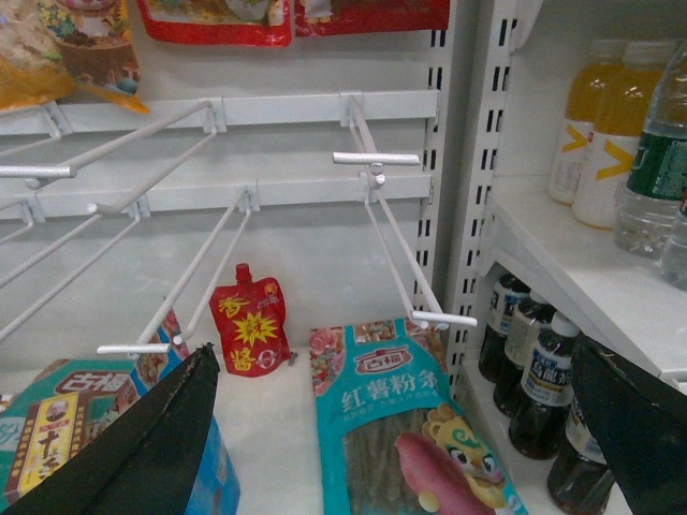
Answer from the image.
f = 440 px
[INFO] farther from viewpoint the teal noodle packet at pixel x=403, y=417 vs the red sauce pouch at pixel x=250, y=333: The red sauce pouch.
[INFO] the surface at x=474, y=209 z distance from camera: 603 mm.
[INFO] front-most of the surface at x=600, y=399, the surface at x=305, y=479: The surface at x=600, y=399.
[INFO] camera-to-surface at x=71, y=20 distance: 384 mm.
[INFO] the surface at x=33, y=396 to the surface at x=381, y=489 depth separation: 74 mm.
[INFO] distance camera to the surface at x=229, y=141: 505 mm.
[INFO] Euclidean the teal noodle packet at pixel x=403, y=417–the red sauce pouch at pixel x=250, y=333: 235 mm.
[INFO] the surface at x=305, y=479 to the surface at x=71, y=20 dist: 506 mm.
